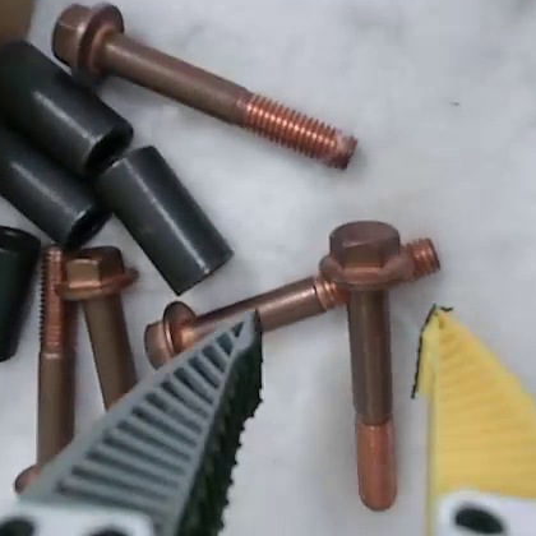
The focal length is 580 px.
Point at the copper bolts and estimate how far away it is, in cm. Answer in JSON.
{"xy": [201, 82], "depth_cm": 14.7}
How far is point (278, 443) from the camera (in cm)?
16.8
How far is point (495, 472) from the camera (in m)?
0.086
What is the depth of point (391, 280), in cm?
13.8
